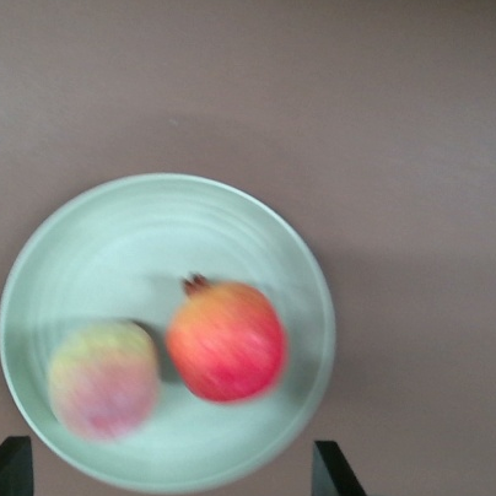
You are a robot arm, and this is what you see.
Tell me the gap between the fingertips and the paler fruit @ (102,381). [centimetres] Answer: 13.3
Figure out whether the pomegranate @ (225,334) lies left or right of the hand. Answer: right
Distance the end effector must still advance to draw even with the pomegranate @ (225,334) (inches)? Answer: 4.7
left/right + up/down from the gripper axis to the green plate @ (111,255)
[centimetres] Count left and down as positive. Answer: [+5.6, -5.3]
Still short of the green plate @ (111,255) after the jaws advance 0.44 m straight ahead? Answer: nope
